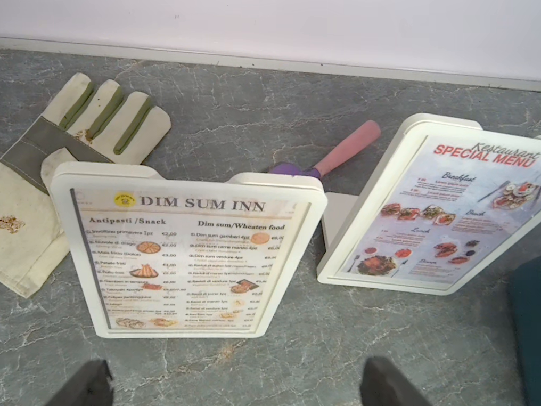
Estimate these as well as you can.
To keep a tool well away from the pink handle, on which side of the DIM SUM INN menu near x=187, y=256 should it wait, left or right in the image?
Left
Listing the pink handle and the DIM SUM INN menu by position from left to right, someone accidentally reversed the order. Which ended up first, the DIM SUM INN menu or the pink handle?
The pink handle
If the picture were flipped upside down, would the pink handle be below the DIM SUM INN menu?
Yes
